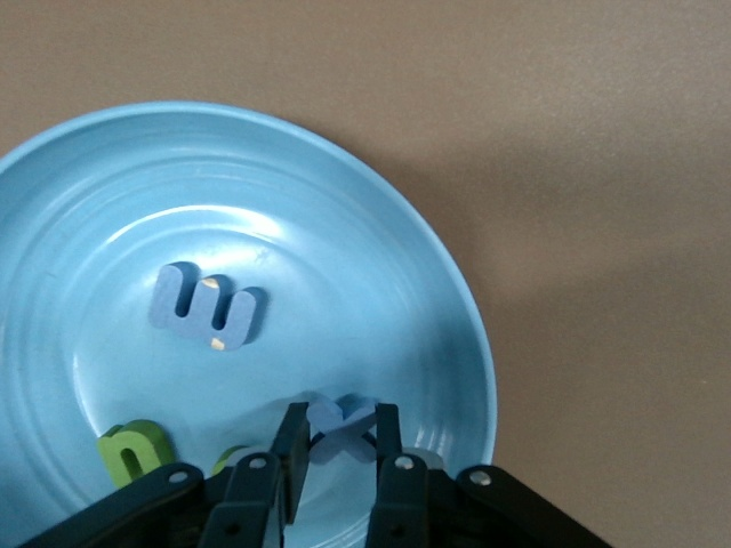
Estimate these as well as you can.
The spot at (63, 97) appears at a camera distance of 15.8 cm.
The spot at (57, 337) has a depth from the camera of 16.7 cm.
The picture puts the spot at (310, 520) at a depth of 17.4 cm.
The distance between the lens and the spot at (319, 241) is 15.5 cm.
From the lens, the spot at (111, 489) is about 17.7 cm away.
